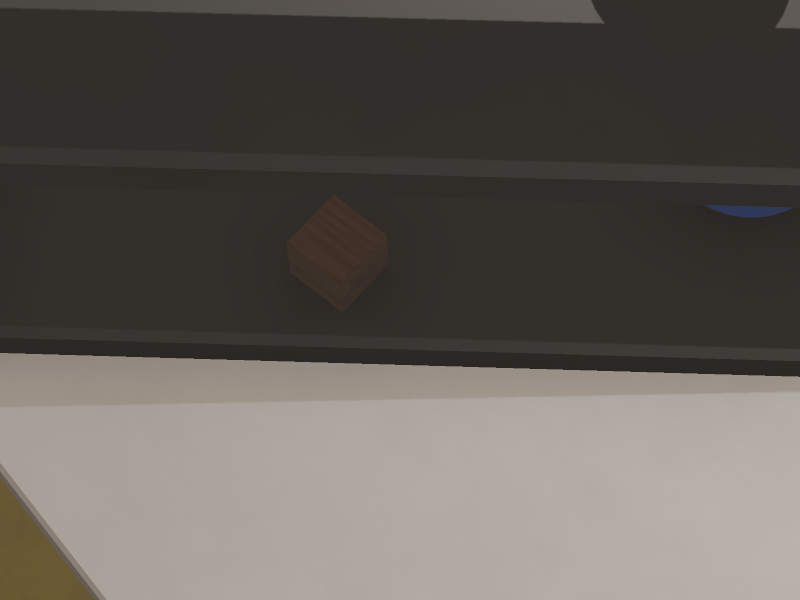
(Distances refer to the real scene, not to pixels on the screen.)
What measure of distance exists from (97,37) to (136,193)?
0.15 m

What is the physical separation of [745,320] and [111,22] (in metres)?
0.29

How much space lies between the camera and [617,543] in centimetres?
80.7

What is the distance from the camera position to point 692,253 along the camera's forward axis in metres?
0.84

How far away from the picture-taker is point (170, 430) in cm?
82.9

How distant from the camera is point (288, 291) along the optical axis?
32.98 inches

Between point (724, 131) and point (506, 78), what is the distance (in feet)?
0.25

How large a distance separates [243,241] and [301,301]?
37 millimetres

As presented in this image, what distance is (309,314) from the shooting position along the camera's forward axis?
83.3 centimetres

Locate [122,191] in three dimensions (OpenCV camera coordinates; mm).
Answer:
(-117, -46, 858)

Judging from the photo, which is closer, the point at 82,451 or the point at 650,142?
the point at 650,142

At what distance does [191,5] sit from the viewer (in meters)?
0.72

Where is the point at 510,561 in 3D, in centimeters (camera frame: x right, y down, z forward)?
(4.4, 10.4, 80.4)

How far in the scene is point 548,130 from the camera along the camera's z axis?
69.9cm

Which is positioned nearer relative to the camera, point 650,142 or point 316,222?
point 650,142

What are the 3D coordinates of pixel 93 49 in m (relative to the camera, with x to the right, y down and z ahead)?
(-0.108, -0.088, 0.714)

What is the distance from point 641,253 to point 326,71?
194 millimetres

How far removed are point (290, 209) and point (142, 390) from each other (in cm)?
9.8

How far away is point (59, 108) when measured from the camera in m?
0.70

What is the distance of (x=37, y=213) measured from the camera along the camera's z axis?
85.4cm
